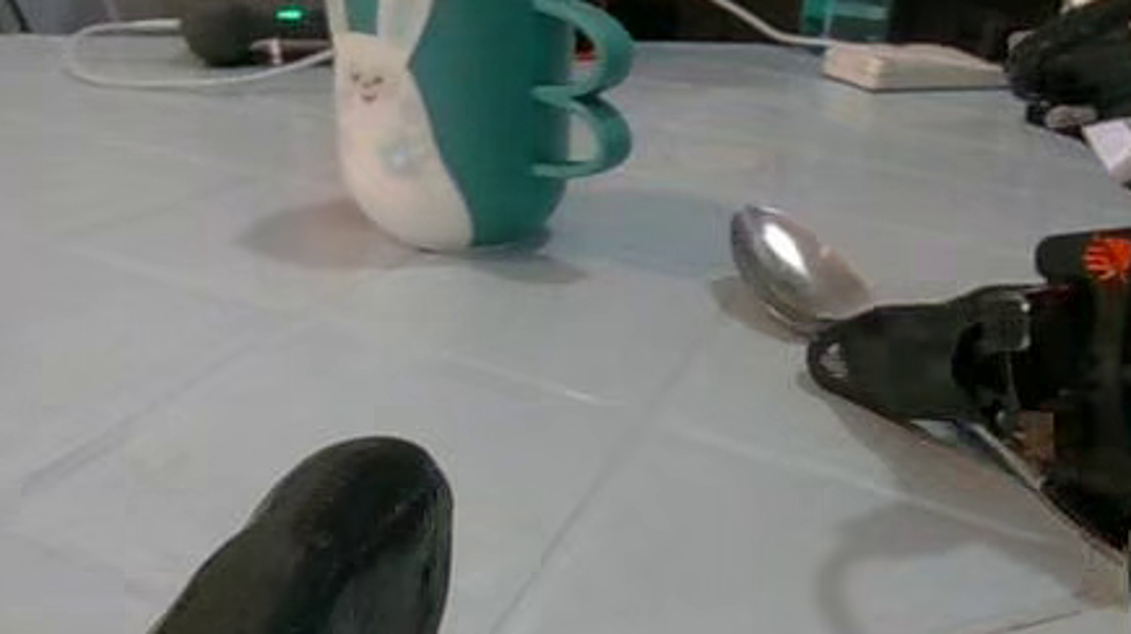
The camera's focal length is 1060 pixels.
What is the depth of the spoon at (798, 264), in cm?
35.7
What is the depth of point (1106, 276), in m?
0.231
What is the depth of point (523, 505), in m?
0.237
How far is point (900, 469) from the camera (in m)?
0.265
